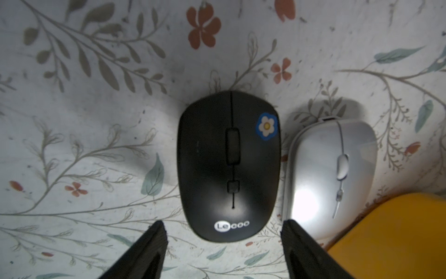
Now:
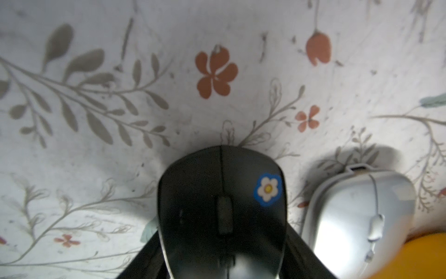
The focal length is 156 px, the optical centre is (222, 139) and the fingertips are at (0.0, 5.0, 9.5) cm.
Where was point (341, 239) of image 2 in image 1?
[314, 179]
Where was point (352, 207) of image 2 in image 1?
[321, 148]
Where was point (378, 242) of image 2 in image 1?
[346, 182]
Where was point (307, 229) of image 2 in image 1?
[287, 183]
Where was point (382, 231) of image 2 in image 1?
[348, 171]
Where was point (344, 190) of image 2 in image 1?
[314, 133]
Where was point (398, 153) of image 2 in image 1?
[363, 107]
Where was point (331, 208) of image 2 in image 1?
[303, 150]
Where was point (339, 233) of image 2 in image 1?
[311, 174]
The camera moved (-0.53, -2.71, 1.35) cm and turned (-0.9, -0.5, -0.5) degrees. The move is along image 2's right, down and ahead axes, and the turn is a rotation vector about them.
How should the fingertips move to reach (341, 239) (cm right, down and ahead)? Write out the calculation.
Same point in image 1: (314, 179)
Lens distortion: small
Without the rotation = (314, 179) rotated by (0.9, 0.5, 0.5) degrees = (315, 177)
Shift in y = 177 − 239 = -62 px
Pixels from centre = 177 − 139 = 38 px
Depth = (focal length × move down − pixels from centre × move ahead) ÷ shift = (156 × (-2.71) − 38 × 1.35) ÷ (-62) = (-422.76 − 51.3) ÷ (-62) = -474.06 ÷ (-62) = 7.6 cm
Right of the camera ≈ 5.9 cm
Down from the camera ≈ 4.6 cm
From the fingertips = (right, down, depth) − fingertips = (5.9, 4.6, 7.6) − (0.0, 5.0, 9.5) = (5.9, -0.4, -1.9) cm
Would closing now pinch that exact spot? no
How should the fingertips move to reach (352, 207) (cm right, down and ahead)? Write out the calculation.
Same point in image 1: (321, 148)
Lens distortion: small
Without the rotation = (321, 148) rotated by (0.9, 0.5, 0.5) degrees = (323, 146)
Shift in y = 146 − 207 = -61 px
Pixels from centre = 146 − 139 = 7 px
Depth = (focal length × move down − pixels from centre × move ahead) ÷ shift = (156 × (-2.71) − 7 × 1.35) ÷ (-61) = (-422.76 − 9.45) ÷ (-61) = -432.21 ÷ (-61) = 7.1 cm
Right of the camera ≈ 5.9 cm
Down from the camera ≈ 2.9 cm
From the fingertips = (right, down, depth) − fingertips = (5.9, 2.9, 7.1) − (0.0, 5.0, 9.5) = (5.9, -2.1, -2.4) cm
Would closing now pinch that exact spot? no
